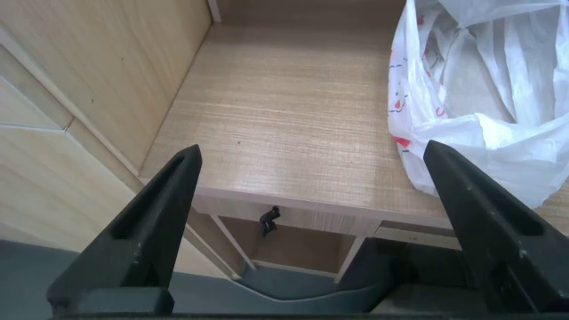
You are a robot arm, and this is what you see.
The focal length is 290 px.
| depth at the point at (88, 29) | 0.26m |
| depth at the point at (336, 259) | 0.82m |
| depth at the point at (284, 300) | 0.87m |
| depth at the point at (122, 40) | 0.30m |
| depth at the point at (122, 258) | 0.07m |
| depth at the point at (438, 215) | 0.31m |
